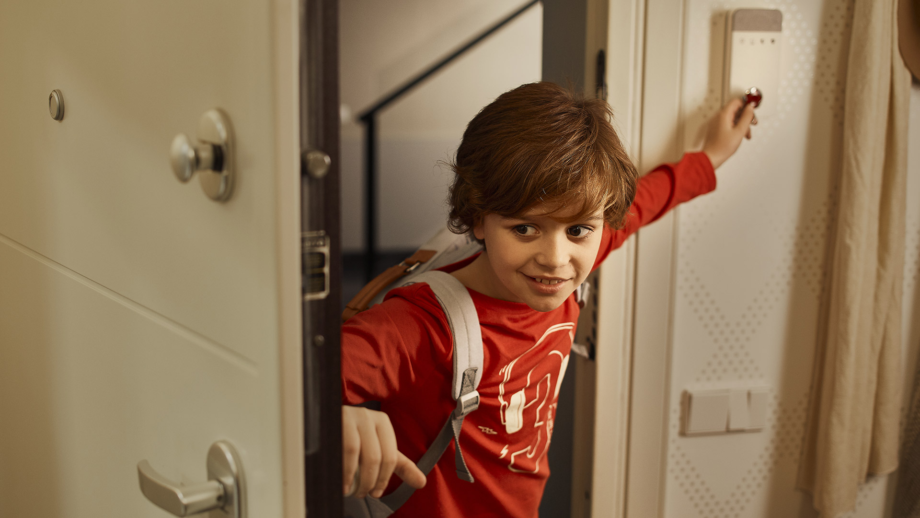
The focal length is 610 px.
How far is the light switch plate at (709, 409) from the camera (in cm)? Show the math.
Endpoints: (706, 389), (706, 433)
Actual span ≈ 9.6 cm
Span in the image = 433 - 389 = 44 px
Distance = focal length · actual span / span in the image = 610 · 9.6 / 44 = 133.1 cm
